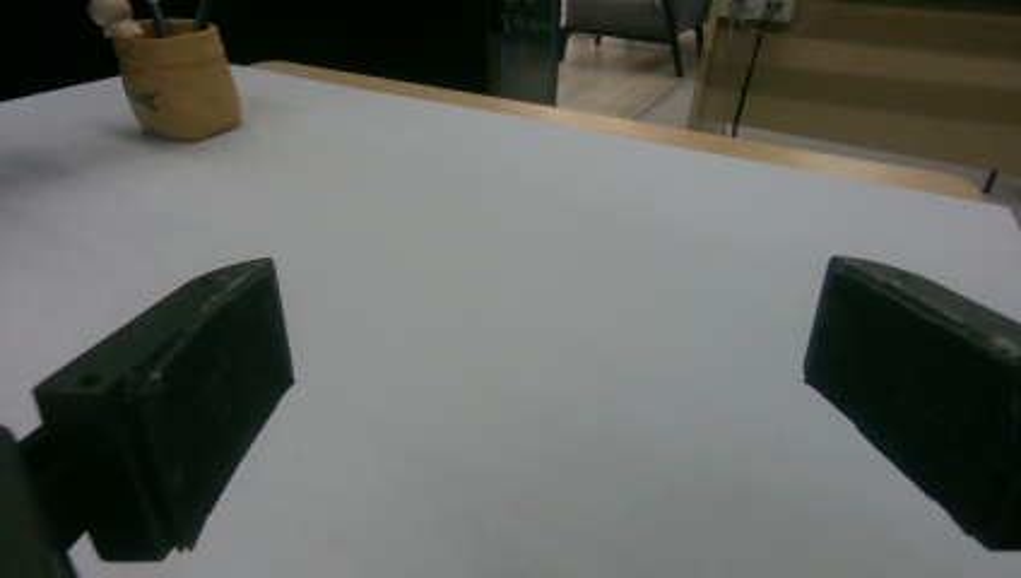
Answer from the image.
Input: What gripper opening do I need for the cup in inches?
Output: 3 inches.
